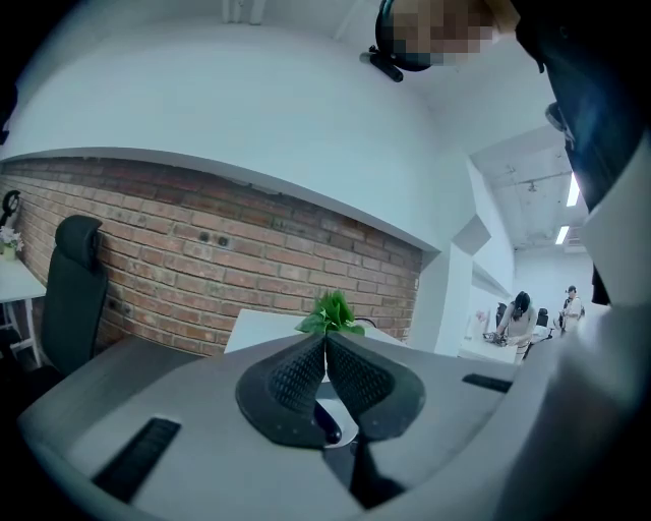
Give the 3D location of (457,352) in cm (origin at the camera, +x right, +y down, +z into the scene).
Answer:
(92.1, 65.8, 77.4)

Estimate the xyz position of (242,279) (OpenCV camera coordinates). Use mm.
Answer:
(-293, 73, 501)

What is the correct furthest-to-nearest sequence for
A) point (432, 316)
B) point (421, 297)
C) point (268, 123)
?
point (421, 297), point (432, 316), point (268, 123)

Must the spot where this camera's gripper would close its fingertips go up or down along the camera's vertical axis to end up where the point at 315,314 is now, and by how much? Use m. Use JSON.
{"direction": "down", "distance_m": 0.077}

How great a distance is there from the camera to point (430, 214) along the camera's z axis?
754mm

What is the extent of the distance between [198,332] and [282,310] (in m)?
0.320

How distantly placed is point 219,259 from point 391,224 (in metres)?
0.679

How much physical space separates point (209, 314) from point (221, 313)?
45 millimetres

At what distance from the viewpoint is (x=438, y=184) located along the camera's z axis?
836 millimetres

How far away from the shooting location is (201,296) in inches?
17.29

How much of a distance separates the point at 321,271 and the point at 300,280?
0.096m

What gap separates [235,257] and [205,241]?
0.399 ft

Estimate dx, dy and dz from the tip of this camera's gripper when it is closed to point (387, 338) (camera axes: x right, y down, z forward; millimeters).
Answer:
(165, 171, 277)

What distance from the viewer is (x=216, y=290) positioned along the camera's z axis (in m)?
0.461

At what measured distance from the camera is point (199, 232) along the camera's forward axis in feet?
1.463

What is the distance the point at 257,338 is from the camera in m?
0.264

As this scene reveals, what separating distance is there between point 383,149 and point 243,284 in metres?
0.864

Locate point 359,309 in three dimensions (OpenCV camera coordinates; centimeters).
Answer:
(16.0, 24.1, 69.3)

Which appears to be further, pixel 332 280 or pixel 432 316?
pixel 432 316

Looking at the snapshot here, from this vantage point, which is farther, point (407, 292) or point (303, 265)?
point (407, 292)

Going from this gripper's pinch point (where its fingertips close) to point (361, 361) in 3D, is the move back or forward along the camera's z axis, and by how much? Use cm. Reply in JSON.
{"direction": "back", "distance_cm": 3.9}

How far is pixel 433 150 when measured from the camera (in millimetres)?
870

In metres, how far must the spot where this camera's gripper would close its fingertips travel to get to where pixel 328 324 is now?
0.210

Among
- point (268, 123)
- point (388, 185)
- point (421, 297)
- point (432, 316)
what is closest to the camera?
point (268, 123)

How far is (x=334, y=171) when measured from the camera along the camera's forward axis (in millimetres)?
513

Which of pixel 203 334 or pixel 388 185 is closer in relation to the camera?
pixel 203 334

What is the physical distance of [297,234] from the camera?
0.588m
